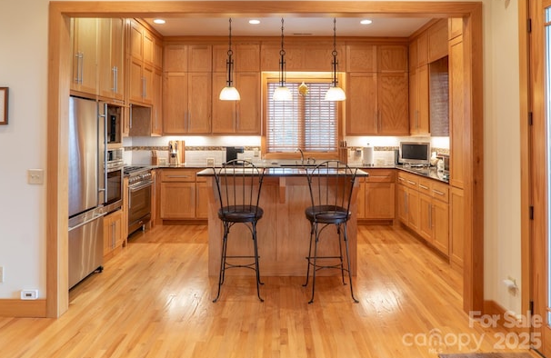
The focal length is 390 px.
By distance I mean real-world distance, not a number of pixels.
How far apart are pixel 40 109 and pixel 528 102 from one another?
342cm

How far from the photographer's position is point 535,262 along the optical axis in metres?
2.50

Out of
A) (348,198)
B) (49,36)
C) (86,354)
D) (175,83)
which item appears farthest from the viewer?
(175,83)

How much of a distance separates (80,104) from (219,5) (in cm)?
153

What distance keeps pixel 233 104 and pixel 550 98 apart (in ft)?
15.5

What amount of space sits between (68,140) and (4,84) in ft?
1.93

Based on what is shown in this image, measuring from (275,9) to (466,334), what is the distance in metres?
2.71

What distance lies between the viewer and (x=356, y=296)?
3372 millimetres

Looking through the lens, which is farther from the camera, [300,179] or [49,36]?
[300,179]

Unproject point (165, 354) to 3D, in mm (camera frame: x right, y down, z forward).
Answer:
(-686, 1091, 2400)

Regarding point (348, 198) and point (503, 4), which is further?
point (348, 198)

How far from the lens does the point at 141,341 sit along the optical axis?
2.58 meters

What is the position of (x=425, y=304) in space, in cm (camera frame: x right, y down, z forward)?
(124, 104, 321)

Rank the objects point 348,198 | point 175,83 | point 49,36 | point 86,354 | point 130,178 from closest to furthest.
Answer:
point 86,354, point 49,36, point 348,198, point 130,178, point 175,83

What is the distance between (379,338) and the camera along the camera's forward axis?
2629mm

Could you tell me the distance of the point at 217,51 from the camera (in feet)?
20.7

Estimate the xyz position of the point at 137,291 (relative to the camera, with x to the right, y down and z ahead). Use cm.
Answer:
(-124, 101, 347)

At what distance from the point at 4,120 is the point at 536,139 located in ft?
12.2

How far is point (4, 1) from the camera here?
2.87 meters

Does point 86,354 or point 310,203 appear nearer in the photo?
point 86,354

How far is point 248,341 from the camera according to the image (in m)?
2.58

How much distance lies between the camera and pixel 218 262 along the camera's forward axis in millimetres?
3837

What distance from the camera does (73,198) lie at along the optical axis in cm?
334
